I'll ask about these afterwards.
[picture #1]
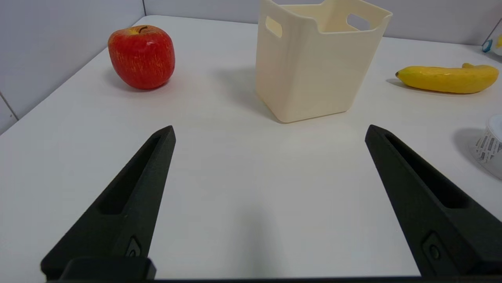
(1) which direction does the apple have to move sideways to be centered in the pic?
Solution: right
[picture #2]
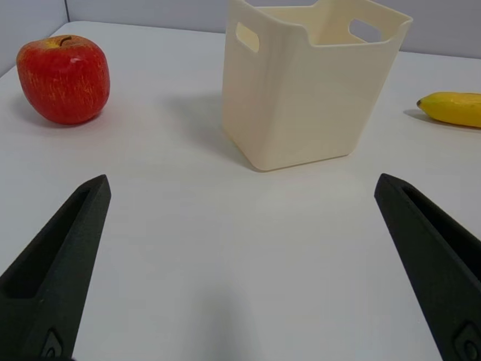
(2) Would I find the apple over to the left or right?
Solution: left
